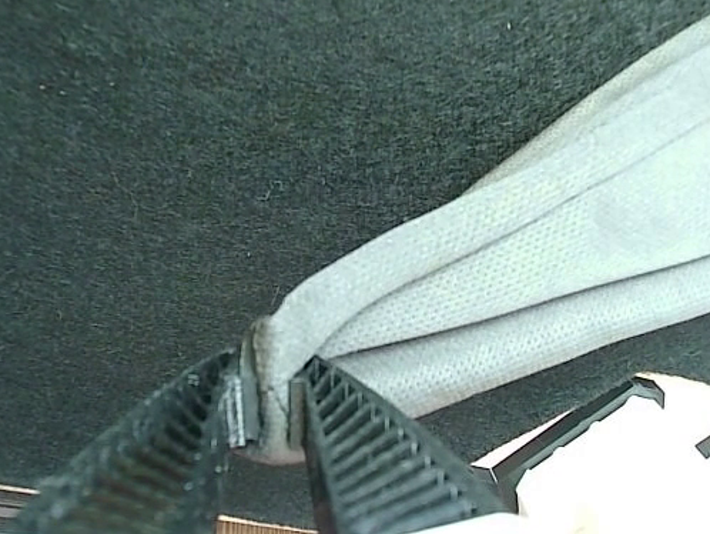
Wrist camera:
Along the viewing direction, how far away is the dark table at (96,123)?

approximately 5.8 inches

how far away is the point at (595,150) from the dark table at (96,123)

approximately 4.5 inches

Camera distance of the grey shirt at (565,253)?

approximately 6.1 inches

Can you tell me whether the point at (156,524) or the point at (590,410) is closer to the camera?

the point at (156,524)

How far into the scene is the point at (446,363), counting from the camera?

approximately 6.3 inches

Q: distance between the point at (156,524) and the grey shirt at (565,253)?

approximately 4.3 inches

